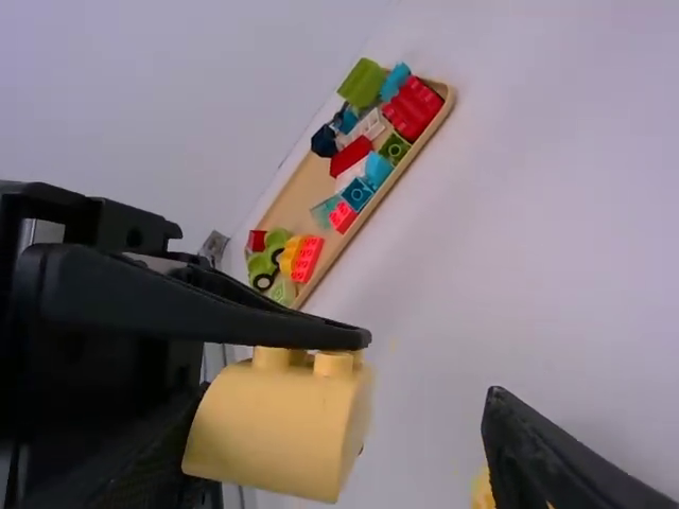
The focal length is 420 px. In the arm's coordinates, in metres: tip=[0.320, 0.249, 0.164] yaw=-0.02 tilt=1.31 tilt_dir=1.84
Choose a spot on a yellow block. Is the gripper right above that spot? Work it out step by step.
Yellow block: pixel (278, 425)
Going straight down, the gripper lands at: (343, 411)
Gap right in the picture: about -0.003 m
Gap up in the picture: about -0.006 m
Picture right, in the arm's axes = (cos(yaw), sin(yaw)) = (cos(-0.02), sin(-0.02)) = (1.000, -0.020)
Picture up, in the arm's axes = (-sin(yaw), cos(yaw)) = (0.020, 1.000)
Move = gap right * picture right + gap up * picture up = -0.003 * (1.000, -0.020) + (-0.006) * (0.020, 1.000) = (-0.003, -0.006) m
Target = tip + move = (0.320, 0.249) + (-0.003, -0.006) = (0.317, 0.243) m
Length of the move = sqrt((-0.003)^2 + (-0.006)^2) = 0.007 m
Lined up (within 0.02 m)? 0.007 < 0.02, so yes
